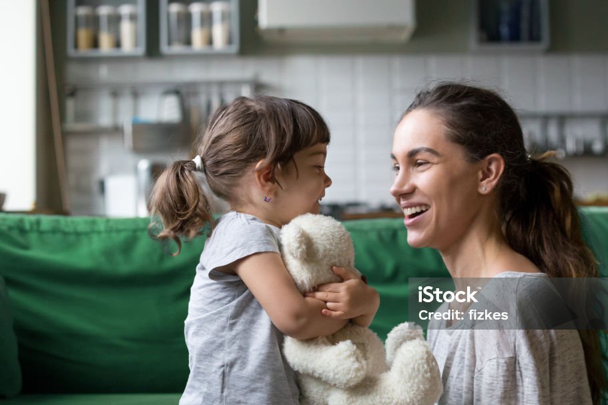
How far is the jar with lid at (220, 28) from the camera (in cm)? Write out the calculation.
Opposite edges: (219, 0), (221, 49)
Real size ≈ 32.3 cm
Size in the image = √((221 − 219)² + (49 − 0)²) = 49 px
Focal length ≈ 690 px
Depth = focal length × real size / size in the image = 690 × 32.3 / 49 = 454.8 cm
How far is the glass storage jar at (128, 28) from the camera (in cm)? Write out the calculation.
Opposite edges: (127, 3), (128, 52)
Real size ≈ 32.1 cm
Size in the image = √((128 − 127)² + (52 − 3)²) = 49 px
Depth = focal length × real size / size in the image = 690 × 32.1 / 49 = 452.0 cm
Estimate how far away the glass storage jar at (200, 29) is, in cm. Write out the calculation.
Opposite edges: (199, 2), (201, 50)
Real size ≈ 31.9 cm
Size in the image = √((201 − 199)² + (50 − 2)²) = 48 px
Depth = focal length × real size / size in the image = 690 × 31.9 / 48 = 458.6 cm
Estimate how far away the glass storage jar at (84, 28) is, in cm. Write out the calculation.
Opposite edges: (85, 5), (85, 51)
Real size ≈ 30.6 cm
Size in the image = 51 − 5 = 46 px
Depth = focal length × real size / size in the image = 690 × 30.6 / 46 = 459.0 cm
